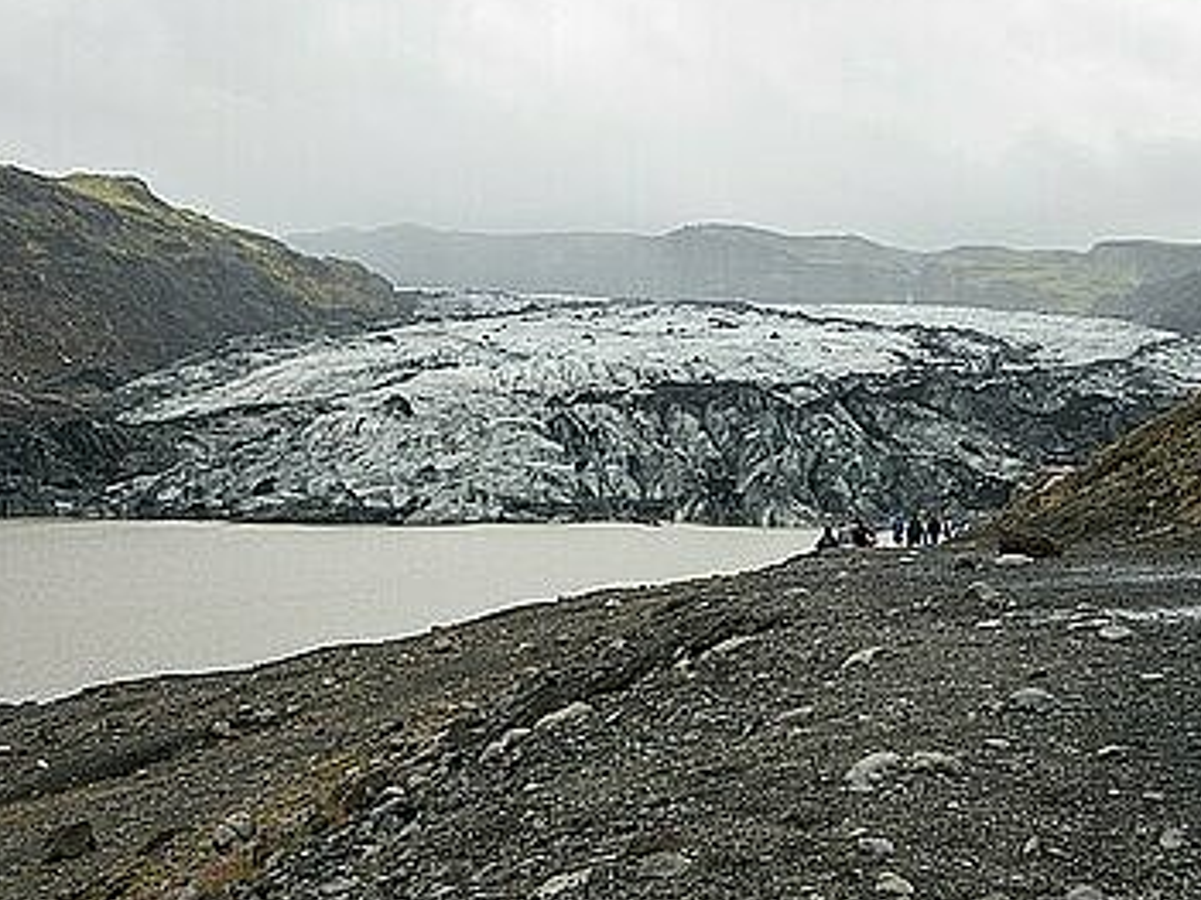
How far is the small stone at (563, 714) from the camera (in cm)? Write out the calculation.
Edge pixels: (536, 729), (590, 704)
Real size: about 38.0 cm
Size in the image = sqrt((590 - 536)^2 + (729 - 704)^2) = 60 px
Focal length: about 1580 px
Distance from the camera = focal length * real size / size in the image = 1580 * 38.0 / 60 = 1000.7 cm
